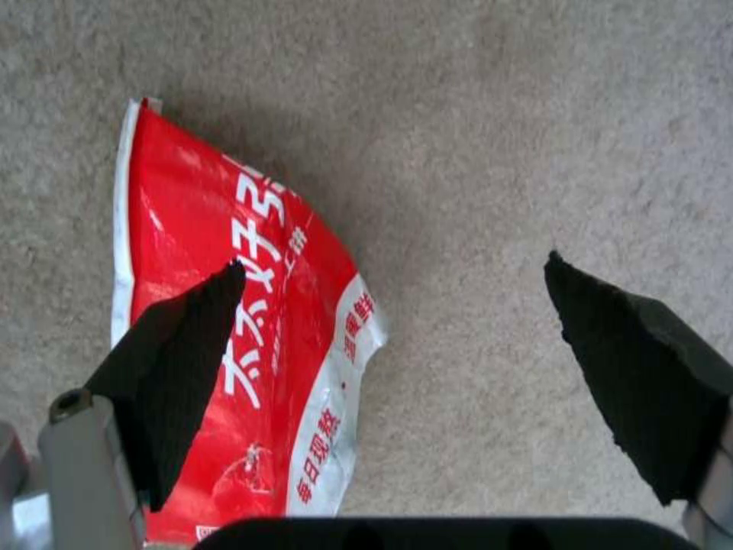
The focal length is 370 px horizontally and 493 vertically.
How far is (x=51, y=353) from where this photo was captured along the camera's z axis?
157 mm

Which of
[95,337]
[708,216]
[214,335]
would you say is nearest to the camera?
[214,335]

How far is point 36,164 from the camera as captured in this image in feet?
0.427

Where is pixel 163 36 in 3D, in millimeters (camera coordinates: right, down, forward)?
(-69, -61, 125)

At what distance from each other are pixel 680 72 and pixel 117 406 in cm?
23.9

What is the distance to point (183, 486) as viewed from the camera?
6.70 inches

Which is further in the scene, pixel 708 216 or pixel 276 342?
pixel 708 216

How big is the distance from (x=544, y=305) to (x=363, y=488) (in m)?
0.139

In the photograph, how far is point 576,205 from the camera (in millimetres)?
192

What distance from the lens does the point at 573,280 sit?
0.111 meters

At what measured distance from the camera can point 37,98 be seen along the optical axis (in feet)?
0.405

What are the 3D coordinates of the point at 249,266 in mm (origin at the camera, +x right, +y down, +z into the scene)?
(-43, -2, 136)

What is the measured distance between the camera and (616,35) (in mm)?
161

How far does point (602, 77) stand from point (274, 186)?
5.94 inches

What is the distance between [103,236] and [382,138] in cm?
11.4

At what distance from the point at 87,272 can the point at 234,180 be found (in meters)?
0.074

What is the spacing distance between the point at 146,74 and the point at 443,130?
0.114 meters

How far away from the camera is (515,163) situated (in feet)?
0.574

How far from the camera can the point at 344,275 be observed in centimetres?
13.7

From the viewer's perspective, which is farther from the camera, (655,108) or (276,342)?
(655,108)

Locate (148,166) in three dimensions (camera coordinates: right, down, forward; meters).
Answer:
(-0.073, -0.027, 0.124)

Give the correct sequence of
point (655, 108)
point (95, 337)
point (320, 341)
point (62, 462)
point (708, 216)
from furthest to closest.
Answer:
point (708, 216)
point (655, 108)
point (95, 337)
point (320, 341)
point (62, 462)

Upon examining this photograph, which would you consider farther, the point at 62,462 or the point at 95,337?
the point at 95,337
